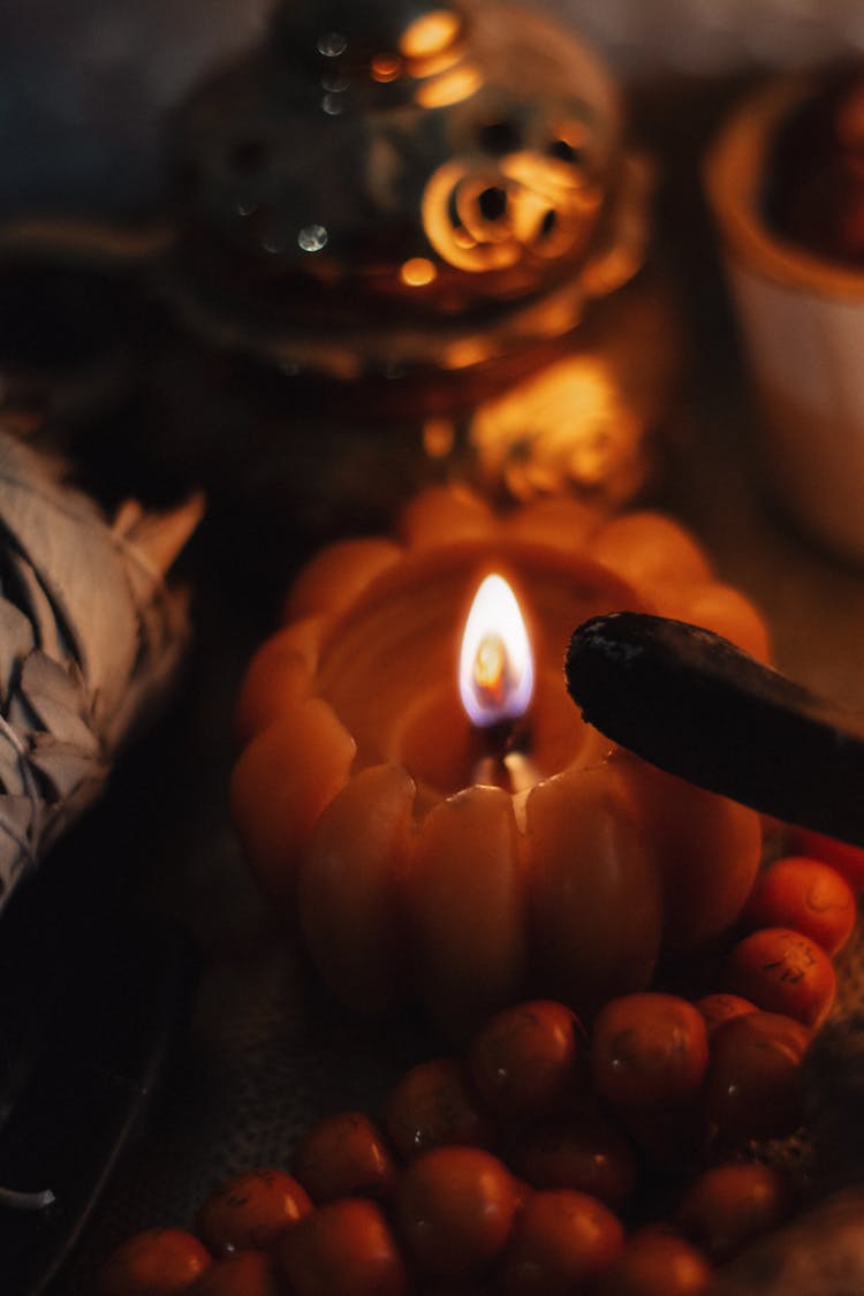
### Please, the length of the candle flame seen at (495, 657)? Answer in inches.
Roughly 0.8 inches

### What width must the gripper clear to close on the candle flame seen at (495, 657)? Answer in inches.
Roughly 0.4 inches

### Please estimate how far the candle flame seen at (495, 657) lies from the lit candle seen at (423, 739). Answer in inches.
Roughly 0.6 inches

### How wide should I open the fingers to get around the lit candle seen at (423, 739)? Answer in inches.
Roughly 2.7 inches

### Tell me the distance from the camera to the candle flame seen at (495, 657). Answer in inches.
Roughly 11.3 inches

